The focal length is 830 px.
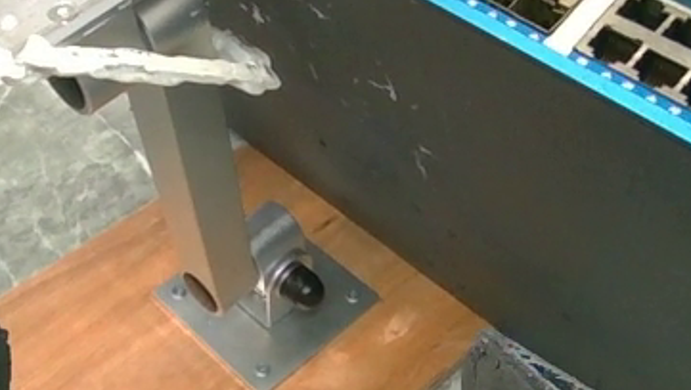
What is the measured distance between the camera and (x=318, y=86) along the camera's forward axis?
391 mm

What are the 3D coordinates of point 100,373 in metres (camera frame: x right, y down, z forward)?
(-0.141, 0.103, 0.459)

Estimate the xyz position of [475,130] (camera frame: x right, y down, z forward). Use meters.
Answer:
(0.046, -0.023, 0.303)

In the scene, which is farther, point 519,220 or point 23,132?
point 23,132

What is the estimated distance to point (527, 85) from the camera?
252 mm

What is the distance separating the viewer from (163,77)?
0.935 ft

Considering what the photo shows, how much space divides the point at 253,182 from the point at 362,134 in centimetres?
18.9

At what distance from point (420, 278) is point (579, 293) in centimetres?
17.4

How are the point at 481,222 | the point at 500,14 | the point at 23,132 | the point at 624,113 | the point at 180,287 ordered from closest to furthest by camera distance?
the point at 624,113 < the point at 500,14 < the point at 481,222 < the point at 180,287 < the point at 23,132

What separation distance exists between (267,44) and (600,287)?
18.3 cm

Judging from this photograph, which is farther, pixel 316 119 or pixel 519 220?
pixel 316 119

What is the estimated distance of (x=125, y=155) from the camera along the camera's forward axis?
59.9 cm

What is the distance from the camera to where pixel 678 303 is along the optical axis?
292mm

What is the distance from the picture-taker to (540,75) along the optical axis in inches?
9.51

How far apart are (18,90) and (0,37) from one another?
414 mm

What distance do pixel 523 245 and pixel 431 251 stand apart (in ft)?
0.37

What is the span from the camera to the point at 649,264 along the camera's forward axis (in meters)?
0.29

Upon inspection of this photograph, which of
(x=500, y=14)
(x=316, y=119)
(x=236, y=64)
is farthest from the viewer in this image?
(x=316, y=119)

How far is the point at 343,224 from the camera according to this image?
0.55 m

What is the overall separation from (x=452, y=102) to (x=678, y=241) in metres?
0.09

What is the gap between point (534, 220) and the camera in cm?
32.7

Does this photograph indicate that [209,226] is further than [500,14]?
Yes

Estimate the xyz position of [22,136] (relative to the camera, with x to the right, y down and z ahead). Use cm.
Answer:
(-24.5, -4.4, 60.9)
